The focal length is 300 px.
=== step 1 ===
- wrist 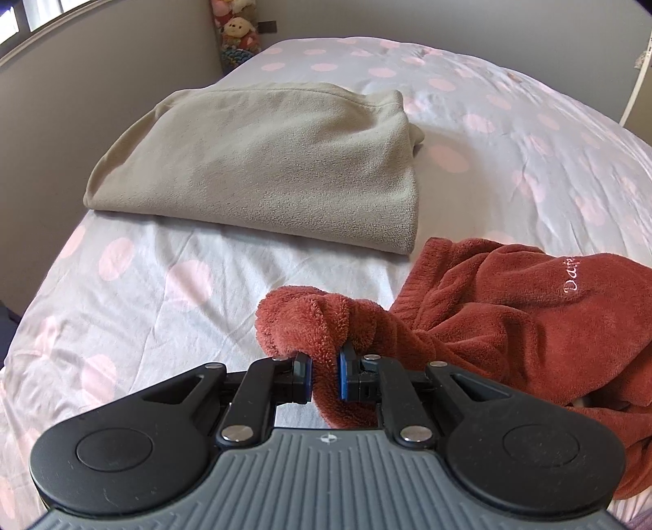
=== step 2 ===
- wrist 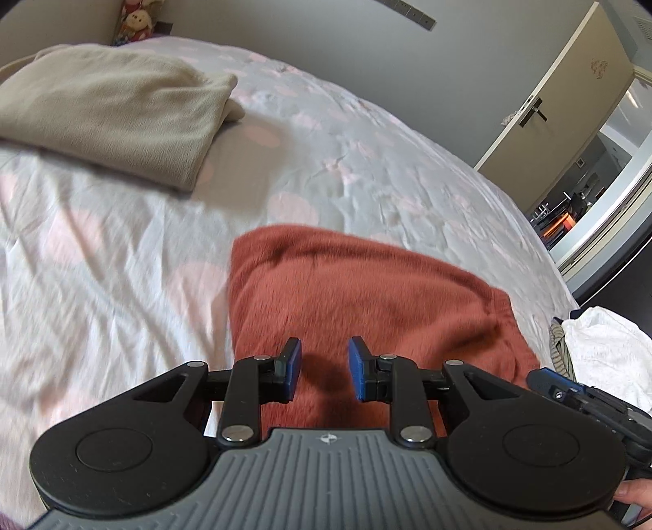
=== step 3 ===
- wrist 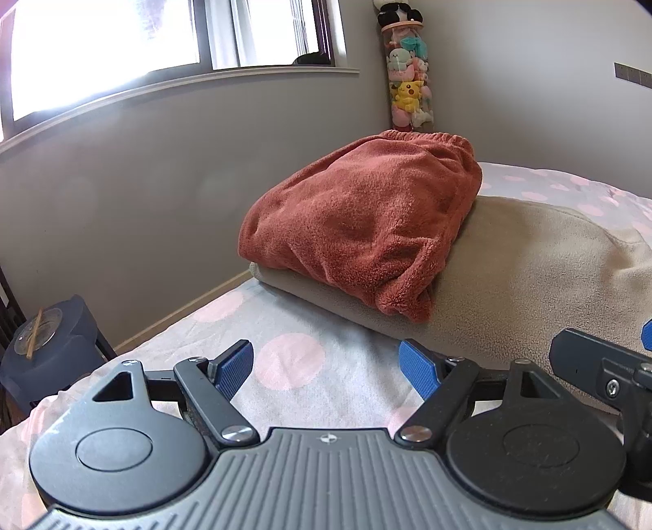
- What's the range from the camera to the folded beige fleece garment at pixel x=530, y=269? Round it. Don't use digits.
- twenty-three centimetres
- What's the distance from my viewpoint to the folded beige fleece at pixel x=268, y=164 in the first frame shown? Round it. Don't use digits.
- thirty-five centimetres
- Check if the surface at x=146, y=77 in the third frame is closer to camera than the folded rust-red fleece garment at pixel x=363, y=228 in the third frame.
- no
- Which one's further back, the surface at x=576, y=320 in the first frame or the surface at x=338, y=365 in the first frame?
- the surface at x=576, y=320 in the first frame
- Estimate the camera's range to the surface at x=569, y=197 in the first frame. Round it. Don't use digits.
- forty-one centimetres
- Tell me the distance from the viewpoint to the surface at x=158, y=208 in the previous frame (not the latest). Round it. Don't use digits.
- twenty-nine centimetres
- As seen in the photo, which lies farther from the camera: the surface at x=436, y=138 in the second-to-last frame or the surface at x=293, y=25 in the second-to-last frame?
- the surface at x=436, y=138 in the second-to-last frame
